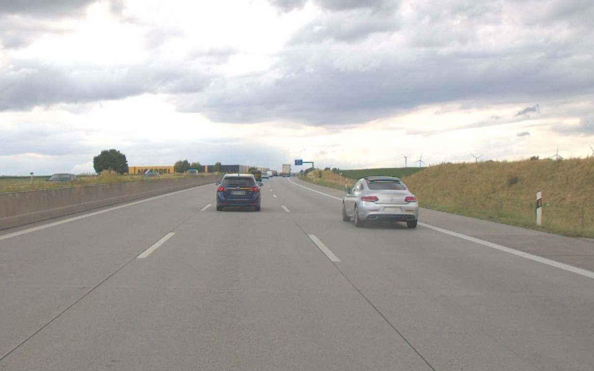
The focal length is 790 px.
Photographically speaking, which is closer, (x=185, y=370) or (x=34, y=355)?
(x=185, y=370)

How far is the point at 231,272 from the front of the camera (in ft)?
40.2

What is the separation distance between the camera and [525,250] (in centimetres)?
1637

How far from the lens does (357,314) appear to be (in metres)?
8.71

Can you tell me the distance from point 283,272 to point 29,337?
5.54 metres

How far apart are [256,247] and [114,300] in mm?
7179

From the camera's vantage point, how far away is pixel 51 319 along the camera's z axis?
8106 millimetres

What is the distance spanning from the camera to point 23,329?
7626mm

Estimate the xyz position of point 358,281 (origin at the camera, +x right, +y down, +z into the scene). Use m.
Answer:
(0.88, 1.31, 11.41)

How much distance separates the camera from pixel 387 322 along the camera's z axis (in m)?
8.26

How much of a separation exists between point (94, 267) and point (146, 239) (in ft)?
17.7

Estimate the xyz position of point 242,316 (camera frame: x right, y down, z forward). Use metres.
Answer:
(-0.59, 1.34, 8.54)

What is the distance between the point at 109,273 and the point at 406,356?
6.43 meters

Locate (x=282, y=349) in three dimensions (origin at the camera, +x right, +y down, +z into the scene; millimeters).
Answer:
(-130, 1374, 6977)

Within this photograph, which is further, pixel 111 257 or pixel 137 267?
pixel 111 257

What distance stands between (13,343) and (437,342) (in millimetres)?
3828

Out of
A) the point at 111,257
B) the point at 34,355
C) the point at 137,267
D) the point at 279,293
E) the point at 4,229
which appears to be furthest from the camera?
the point at 4,229

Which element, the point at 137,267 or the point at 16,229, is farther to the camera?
the point at 16,229

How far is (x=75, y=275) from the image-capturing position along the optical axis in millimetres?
11541

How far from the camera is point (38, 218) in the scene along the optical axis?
23.4 meters

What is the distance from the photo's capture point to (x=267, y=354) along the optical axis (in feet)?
22.1

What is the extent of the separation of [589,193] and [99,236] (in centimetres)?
5611

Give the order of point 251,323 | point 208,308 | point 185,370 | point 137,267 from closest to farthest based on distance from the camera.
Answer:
1. point 185,370
2. point 251,323
3. point 208,308
4. point 137,267
